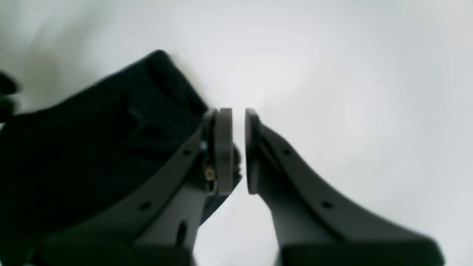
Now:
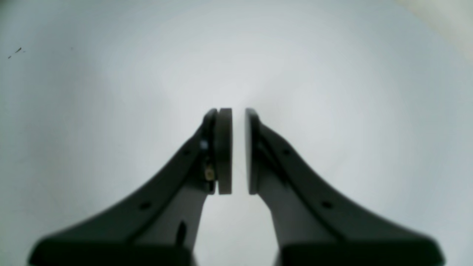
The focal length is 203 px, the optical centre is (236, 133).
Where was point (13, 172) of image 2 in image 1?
out of view
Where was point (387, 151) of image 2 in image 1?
out of view
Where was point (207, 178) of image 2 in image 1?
on the gripper
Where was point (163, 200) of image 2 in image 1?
on the gripper
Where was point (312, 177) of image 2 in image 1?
on the gripper
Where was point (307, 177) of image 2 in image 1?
on the gripper
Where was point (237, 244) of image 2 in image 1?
out of view
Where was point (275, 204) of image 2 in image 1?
on the gripper
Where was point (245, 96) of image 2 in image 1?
[242, 211]
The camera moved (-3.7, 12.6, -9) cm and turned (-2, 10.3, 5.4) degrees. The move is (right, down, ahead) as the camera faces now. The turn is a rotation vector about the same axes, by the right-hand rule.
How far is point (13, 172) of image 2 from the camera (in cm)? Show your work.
Same point in image 1: out of view, so can't triangulate
Estimated depth ≈ 22.4 cm
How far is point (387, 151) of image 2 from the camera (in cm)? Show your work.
Same point in image 1: out of view, so can't triangulate
Estimated depth ≈ 29.7 cm
